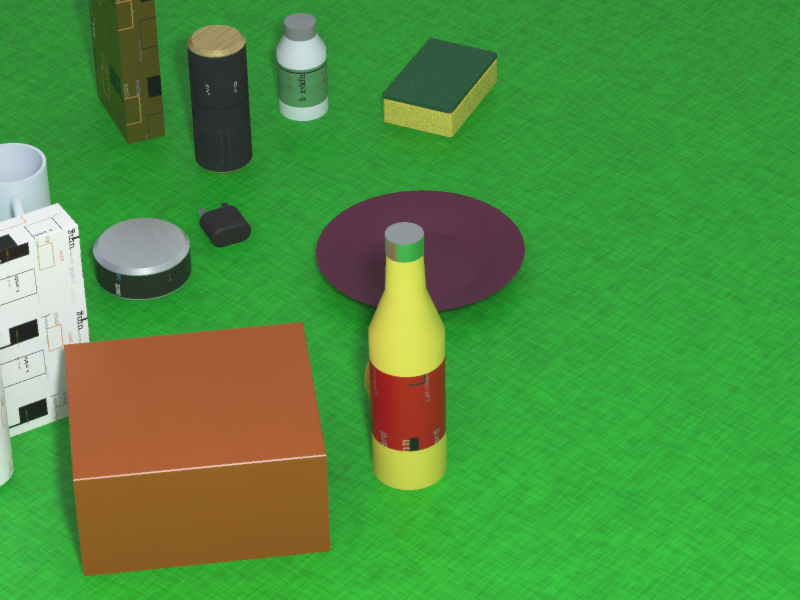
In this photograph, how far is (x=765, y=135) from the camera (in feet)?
9.193

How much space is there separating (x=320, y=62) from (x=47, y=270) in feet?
1.671

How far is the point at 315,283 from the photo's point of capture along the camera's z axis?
262.6cm

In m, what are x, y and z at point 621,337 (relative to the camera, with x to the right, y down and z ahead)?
(0.190, 0.032, 2.554)

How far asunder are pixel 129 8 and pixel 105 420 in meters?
0.545

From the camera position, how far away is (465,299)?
2.576 m

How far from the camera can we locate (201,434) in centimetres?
230.3

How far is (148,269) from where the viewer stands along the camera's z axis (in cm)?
259.0

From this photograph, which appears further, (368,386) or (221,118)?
(221,118)

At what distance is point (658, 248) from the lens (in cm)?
265.9

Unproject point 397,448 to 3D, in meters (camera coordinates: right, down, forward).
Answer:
(-0.002, 0.118, 2.373)

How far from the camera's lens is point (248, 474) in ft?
7.485

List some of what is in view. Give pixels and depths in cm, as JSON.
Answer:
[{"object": "charger", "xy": [224, 225], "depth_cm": 266.4}, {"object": "bottle", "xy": [302, 70], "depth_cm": 280.4}]

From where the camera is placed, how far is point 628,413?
8.105 feet

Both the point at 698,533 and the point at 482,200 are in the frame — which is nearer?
the point at 698,533

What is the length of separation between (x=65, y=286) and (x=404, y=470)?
311mm

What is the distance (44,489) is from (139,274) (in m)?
0.260

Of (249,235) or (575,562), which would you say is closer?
(575,562)
